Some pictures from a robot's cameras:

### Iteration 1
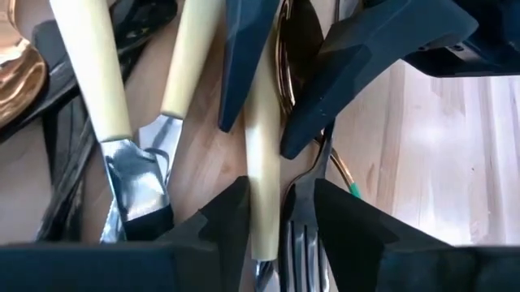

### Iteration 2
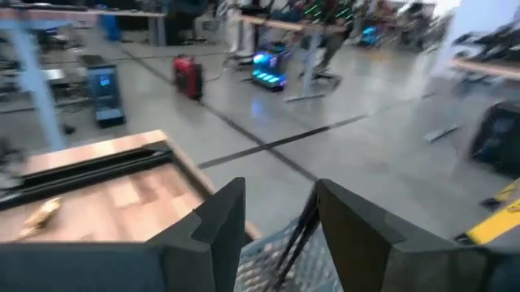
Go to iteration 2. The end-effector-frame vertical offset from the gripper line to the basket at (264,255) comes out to 162 mm down.
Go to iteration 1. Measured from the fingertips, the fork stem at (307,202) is 17 mm away.
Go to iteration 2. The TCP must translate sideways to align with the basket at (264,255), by 5 mm to the left.
